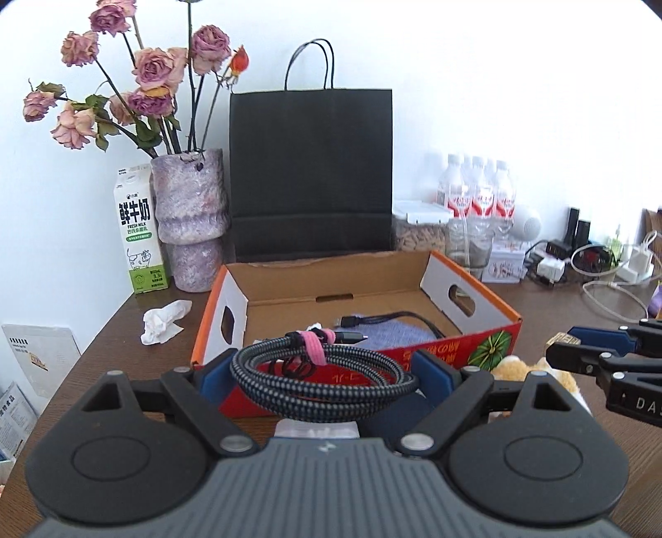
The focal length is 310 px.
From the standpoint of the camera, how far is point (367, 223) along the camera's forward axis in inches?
19.23

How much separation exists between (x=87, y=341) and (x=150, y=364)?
1.856ft

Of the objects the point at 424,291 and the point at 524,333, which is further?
the point at 424,291

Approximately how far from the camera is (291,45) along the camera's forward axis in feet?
1.492

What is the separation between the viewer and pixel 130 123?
0.402 m

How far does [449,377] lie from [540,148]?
29.13 inches

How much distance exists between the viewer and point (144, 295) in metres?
0.506

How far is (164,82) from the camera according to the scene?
0.977ft

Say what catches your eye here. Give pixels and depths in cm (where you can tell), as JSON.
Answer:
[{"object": "black bag", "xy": [311, 173], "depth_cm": 45.6}, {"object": "coiled braided cable", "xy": [323, 378]}, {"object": "crumpled tissue", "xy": [163, 320], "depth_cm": 39.5}, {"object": "black cable", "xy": [351, 321]}, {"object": "red cardboard box", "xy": [456, 351], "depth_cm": 27.3}]

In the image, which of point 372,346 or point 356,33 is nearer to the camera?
point 372,346

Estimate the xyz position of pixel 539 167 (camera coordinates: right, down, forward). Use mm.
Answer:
(511, -264, 583)

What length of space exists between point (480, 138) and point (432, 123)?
0.117 metres

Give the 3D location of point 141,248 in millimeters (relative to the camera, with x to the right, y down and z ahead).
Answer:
(-338, -52, 485)

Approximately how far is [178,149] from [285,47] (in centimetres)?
28.0

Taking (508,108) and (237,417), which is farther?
(508,108)

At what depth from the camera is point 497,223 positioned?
22.63 inches

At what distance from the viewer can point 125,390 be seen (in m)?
0.072

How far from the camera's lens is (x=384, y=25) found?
446mm
